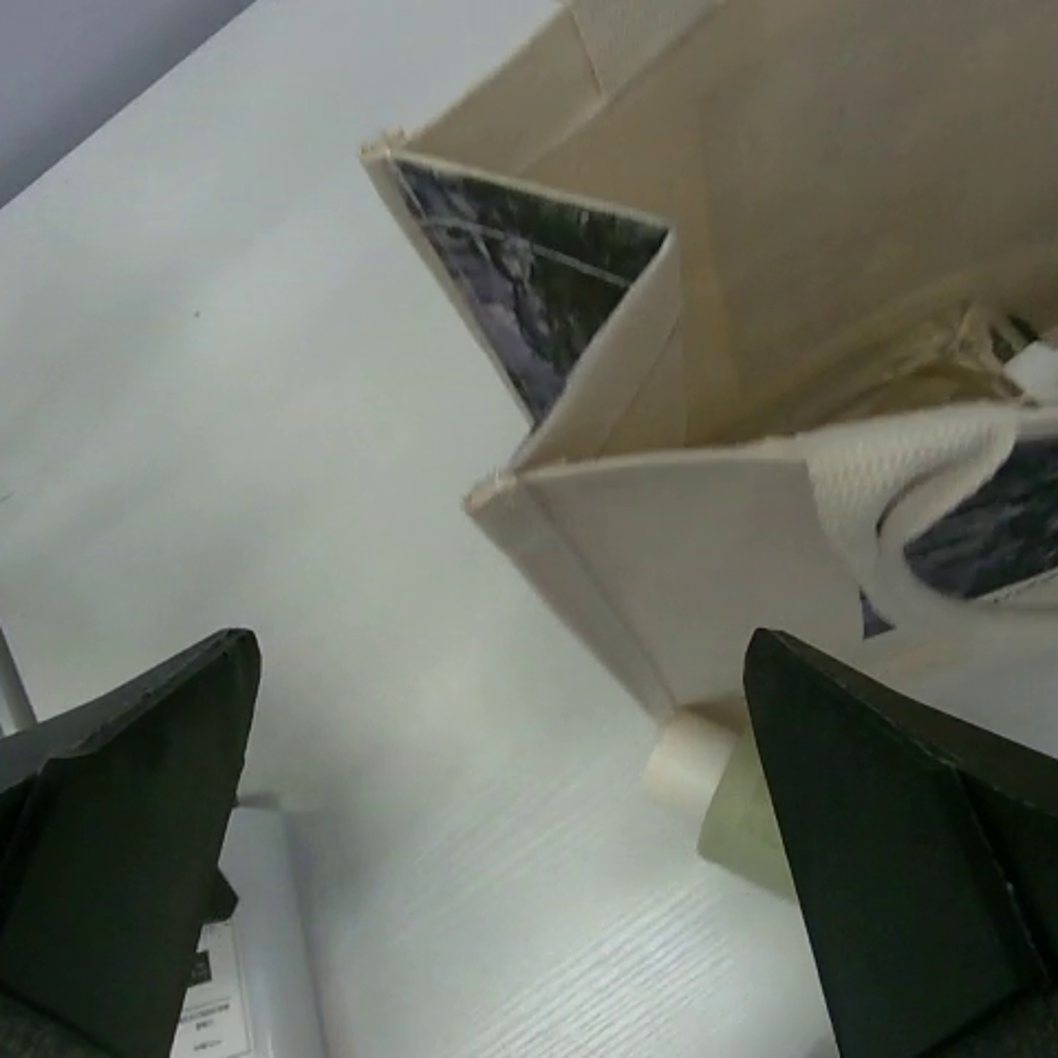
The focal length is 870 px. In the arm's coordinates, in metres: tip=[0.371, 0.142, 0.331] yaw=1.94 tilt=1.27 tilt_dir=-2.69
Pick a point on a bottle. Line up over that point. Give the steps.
Bottle: at (704, 772)
Going straight down, the gripper lands at: (660, 799)
Gap right in the image ≈ 0.022 m
Gap up in the image ≈ 0.009 m
Image right, in the arm's axes = (cos(yaw), sin(yaw)) = (cos(1.94), sin(1.94)) = (-0.361, 0.933)
Image up, in the arm's axes = (-sin(yaw), cos(yaw)) = (-0.933, -0.361)
Move = gap right × image right + gap up × image up = 0.022 × (-0.361, 0.933) + 0.009 × (-0.933, -0.361) = (-0.016, 0.017) m
New position = tip + move = (0.371, 0.142) + (-0.016, 0.017) = (0.355, 0.159) m
Length of the move = √((-0.016)² + 0.017²) = 0.023 m
Already lined up (within 0.02 m)? 0.023 ≥ 0.02, so no
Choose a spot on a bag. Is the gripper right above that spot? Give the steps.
Bag: at (699, 203)
Going straight down, the gripper lands at: (660, 799)
Gap right in the image ≈ 0.044 m
Gap up in the image ≈ 0.157 m
Image right, in the arm's axes = (cos(yaw), sin(yaw)) = (cos(1.94), sin(1.94)) = (-0.361, 0.933)
Image up, in the arm's axes = (-sin(yaw), cos(yaw)) = (-0.933, -0.361)
Move = gap right × image right + gap up × image up = 0.044 × (-0.361, 0.933) + 0.157 × (-0.933, -0.361) = (-0.162, -0.016) m
New position = tip + move = (0.371, 0.142) + (-0.162, -0.016) = (0.209, 0.126) m
Length of the move = √((-0.162)² + (-0.016)²) = 0.163 m
Lined up (within 0.02 m)? 0.163 ≥ 0.02, so no
